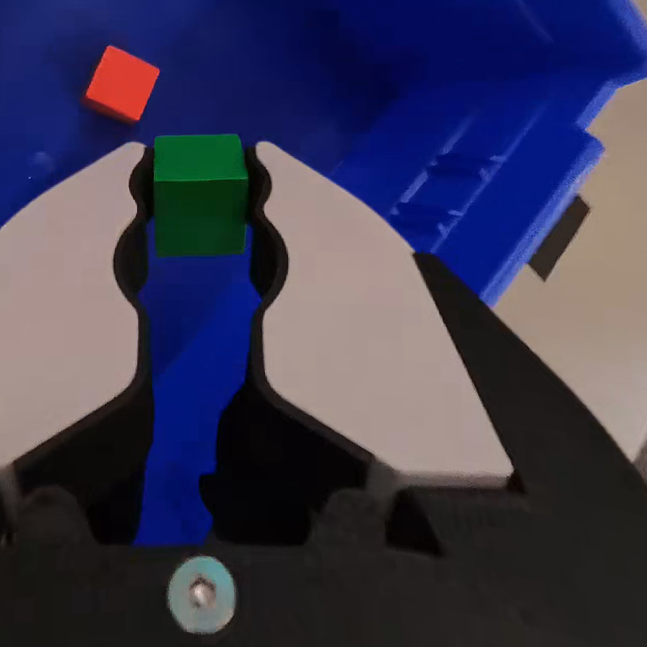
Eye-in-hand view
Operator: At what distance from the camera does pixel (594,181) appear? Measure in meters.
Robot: 0.329
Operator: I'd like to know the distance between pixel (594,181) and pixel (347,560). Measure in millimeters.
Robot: 317
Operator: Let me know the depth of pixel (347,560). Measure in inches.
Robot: 2.3
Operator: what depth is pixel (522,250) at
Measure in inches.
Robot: 6.8
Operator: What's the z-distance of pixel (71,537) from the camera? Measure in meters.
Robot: 0.058
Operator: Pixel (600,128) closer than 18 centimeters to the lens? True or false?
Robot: false
